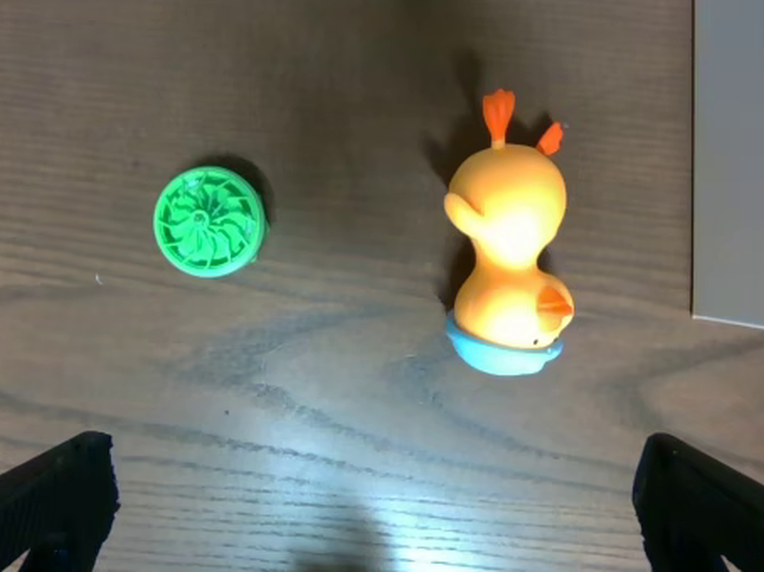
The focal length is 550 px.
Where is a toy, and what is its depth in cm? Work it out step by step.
Pixel: (510, 313)
Endpoints: (506, 91), (510, 374)
Span in pixels = sqrt((510 - 506)^2 + (374 - 91)^2) = 283 px
Physical span ≈ 12.3 cm
Distance = focal length * physical span / span in pixels = 550 * 12.3 / 283 = 23.9 cm
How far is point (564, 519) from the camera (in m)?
0.283
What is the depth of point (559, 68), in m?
0.282
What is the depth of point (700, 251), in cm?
27.8
